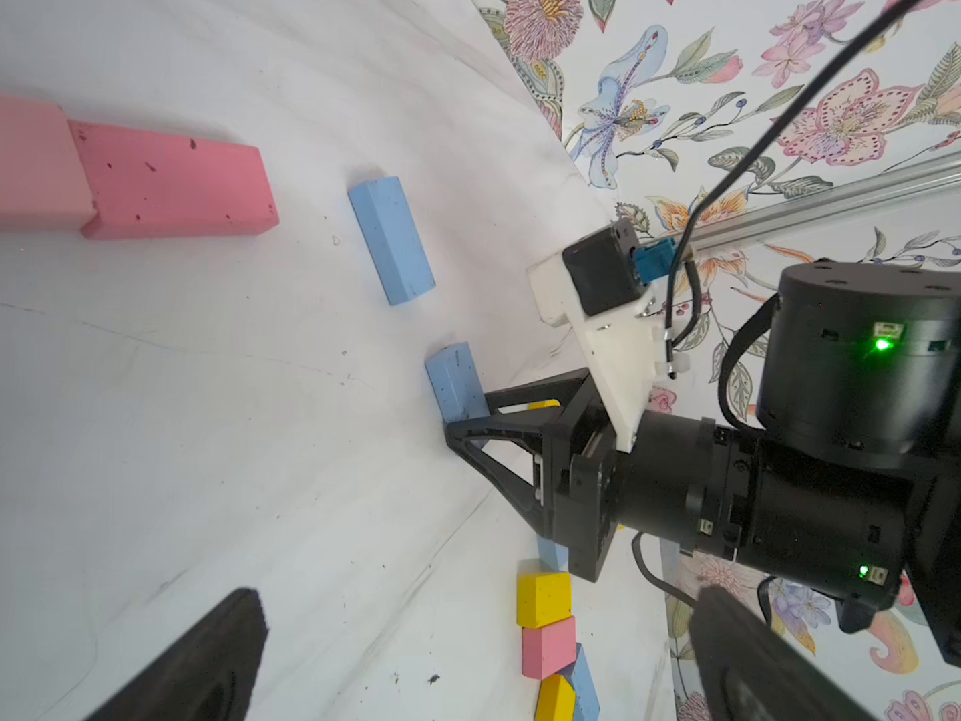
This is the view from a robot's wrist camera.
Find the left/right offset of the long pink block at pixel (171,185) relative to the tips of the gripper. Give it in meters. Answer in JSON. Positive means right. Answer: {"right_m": -0.101}
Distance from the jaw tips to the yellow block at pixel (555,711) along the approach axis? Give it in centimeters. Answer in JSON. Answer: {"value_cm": 11.0}
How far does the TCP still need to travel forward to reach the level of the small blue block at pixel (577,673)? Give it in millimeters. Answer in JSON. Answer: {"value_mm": 142}
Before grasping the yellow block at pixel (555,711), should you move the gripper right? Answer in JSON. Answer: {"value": true}
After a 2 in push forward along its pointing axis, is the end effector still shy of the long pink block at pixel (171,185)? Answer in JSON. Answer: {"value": true}
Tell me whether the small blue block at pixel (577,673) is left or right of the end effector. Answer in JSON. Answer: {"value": "right"}
